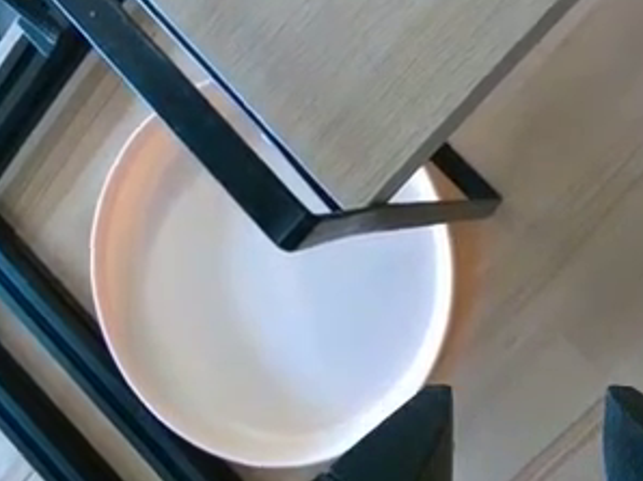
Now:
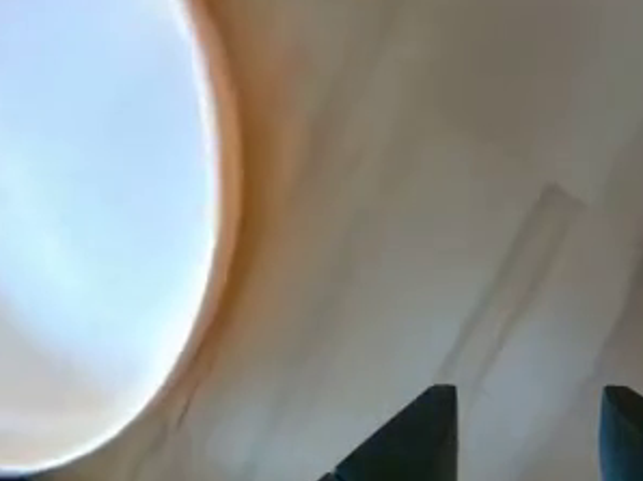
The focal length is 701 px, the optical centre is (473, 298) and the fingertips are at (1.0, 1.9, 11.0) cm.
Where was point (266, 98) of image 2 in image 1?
[470, 287]
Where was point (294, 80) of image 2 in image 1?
[489, 284]
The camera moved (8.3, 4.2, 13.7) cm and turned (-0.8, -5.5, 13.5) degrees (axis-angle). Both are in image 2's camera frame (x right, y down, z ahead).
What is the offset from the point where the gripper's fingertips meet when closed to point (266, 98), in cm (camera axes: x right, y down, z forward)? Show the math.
Match in image 1: (470, 287)
Lens distortion: small
Without the rotation = (470, 287) rotated by (0.8, 5.5, -13.5) degrees = (533, 270)
Disparity in x = 533 − 266 = 267 px
Pixels from centre = 533 − 473 = 60 px
Depth = (focal length × move right − pixels from centre × move ahead) / disparity = (701 × 8.3 − 60 × 13.7) / 267 = (5818.3 − 822) / 267 = 4996.3 / 267 = 18.7 cm
Right of the camera = (x − centre x) × depth / focal length = (266 − 473) × 18.7 / 701 = -5.5 cm
Down from the camera = (y − centre y) × depth / focal length = (98 − 298) × 18.7 / 701 = -5.3 cm
From the fingertips = (right, down, depth) − fingertips = (-5.5, -5.3, 18.7) − (1.0, 1.9, 11.0) = (-6.5, -7.2, 7.7) cm
Would the fingertips close on that exact spot? no
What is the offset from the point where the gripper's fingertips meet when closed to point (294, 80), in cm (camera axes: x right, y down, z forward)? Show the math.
Match in image 1: (489, 284)
Lens distortion: small
Without the rotation = (489, 284) rotated by (0.8, 5.5, -13.5) degrees = (551, 263)
Disparity in x = 551 − 294 = 257 px
Pixels from centre = 551 − 473 = 78 px
Depth = (focal length × move right − pixels from centre × move ahead) / disparity = (701 × 8.3 − 78 × 13.7) / 257 = (5818.3 − 1068.6) / 257 = 4749.7 / 257 = 18.5 cm
Right of the camera = (x − centre x) × depth / focal length = (294 − 473) × 18.5 / 701 = -4.7 cm
Down from the camera = (y − centre y) × depth / focal length = (80 − 298) × 18.5 / 701 = -5.8 cm
From the fingertips = (right, down, depth) − fingertips = (-4.7, -5.8, 18.5) − (1.0, 1.9, 11.0) = (-5.7, -7.7, 7.5) cm
Would the fingertips close on that exact spot? no
